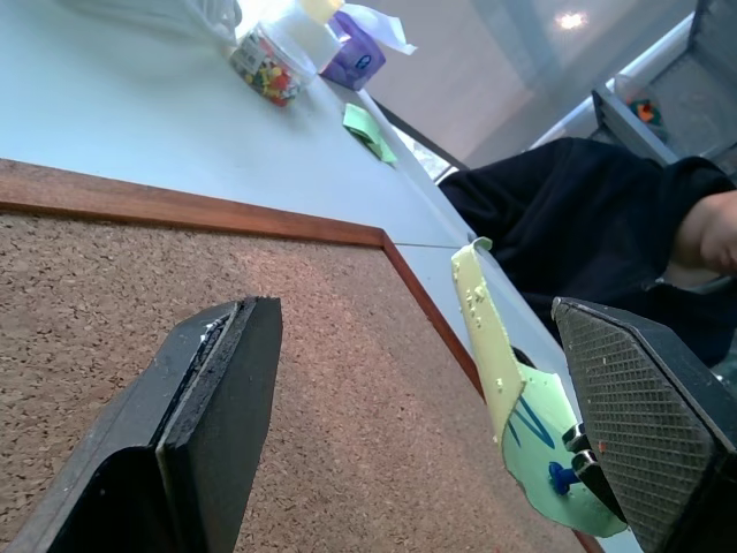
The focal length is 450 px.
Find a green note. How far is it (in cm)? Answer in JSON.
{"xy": [359, 121], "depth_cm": 46.7}
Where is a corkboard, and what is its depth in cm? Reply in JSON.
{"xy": [380, 460], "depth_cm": 17.5}
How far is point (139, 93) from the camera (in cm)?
22.4
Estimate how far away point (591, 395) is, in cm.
8.9
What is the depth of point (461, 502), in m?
0.20
